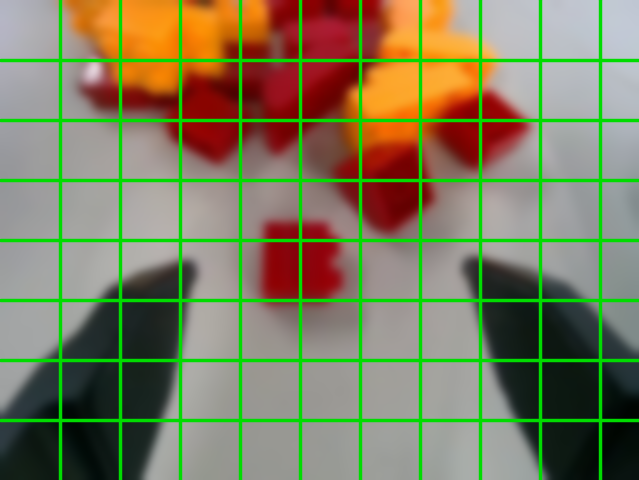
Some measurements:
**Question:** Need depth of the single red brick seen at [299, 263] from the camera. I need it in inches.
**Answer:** 6.0 inches

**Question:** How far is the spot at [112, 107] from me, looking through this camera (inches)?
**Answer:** 7.7 inches

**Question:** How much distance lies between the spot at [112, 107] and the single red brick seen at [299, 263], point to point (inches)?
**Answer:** 5.1 inches

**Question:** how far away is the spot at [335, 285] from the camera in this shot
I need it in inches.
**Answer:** 5.9 inches

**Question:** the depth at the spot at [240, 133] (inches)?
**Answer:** 7.4 inches

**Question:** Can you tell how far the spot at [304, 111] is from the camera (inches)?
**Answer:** 7.3 inches

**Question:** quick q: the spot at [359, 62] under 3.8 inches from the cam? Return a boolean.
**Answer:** False

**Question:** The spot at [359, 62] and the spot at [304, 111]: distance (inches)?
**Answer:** 1.8 inches

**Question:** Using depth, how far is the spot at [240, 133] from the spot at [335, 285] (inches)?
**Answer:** 3.5 inches

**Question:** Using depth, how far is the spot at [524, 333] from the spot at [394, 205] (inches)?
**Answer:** 3.8 inches

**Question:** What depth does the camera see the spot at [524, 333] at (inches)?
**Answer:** 3.0 inches

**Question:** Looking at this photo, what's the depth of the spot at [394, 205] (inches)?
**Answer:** 6.6 inches

